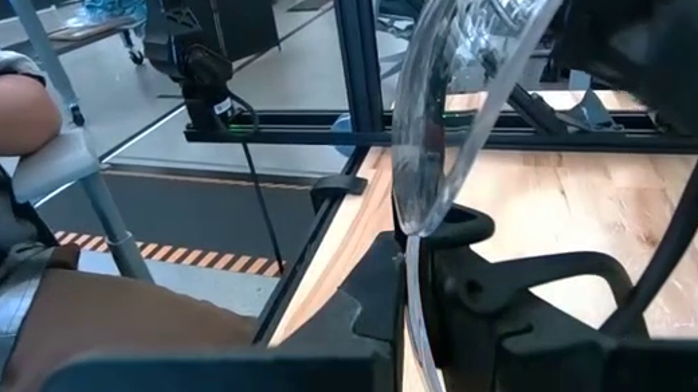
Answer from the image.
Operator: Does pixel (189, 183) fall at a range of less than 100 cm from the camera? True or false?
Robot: false
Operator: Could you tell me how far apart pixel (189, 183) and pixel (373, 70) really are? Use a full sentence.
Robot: A straight line from pixel (189, 183) to pixel (373, 70) would be 162.2 cm long.
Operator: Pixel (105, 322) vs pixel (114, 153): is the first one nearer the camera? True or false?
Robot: true
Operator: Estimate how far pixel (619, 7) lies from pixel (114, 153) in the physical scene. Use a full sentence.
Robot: The segment joining pixel (114, 153) and pixel (619, 7) has a length of 255.7 cm.
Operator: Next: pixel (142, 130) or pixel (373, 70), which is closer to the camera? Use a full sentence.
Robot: Of pixel (142, 130) and pixel (373, 70), the camera is closer to pixel (373, 70).
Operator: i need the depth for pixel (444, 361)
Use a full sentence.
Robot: The camera sees pixel (444, 361) at a depth of 8.7 cm.
